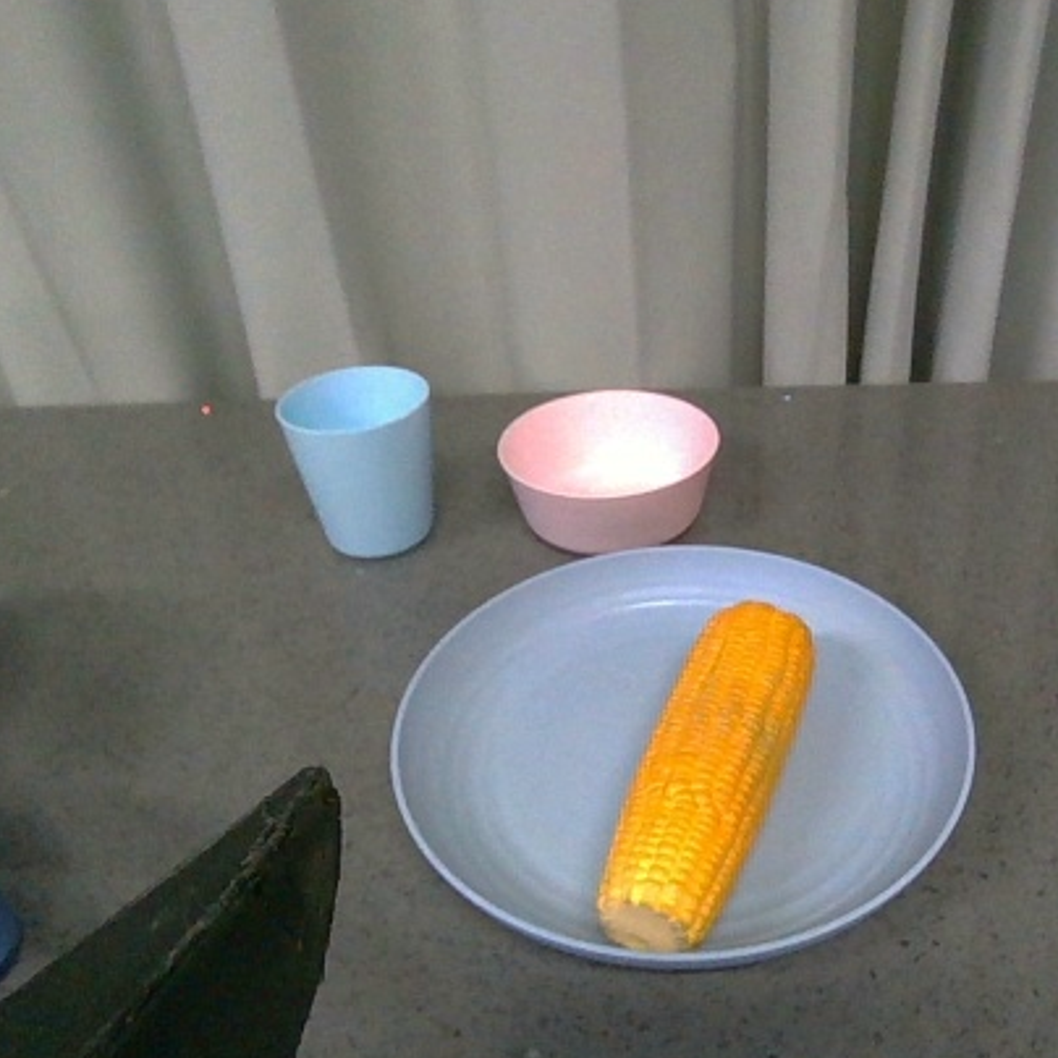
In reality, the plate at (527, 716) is 8.4 inches wide.
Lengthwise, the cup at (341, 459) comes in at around 4.0 inches.
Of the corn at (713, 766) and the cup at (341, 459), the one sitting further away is the cup.
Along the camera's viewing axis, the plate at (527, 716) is 17.1 inches out.
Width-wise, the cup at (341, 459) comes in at 2.5 inches.
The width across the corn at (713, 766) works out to 1.8 inches.
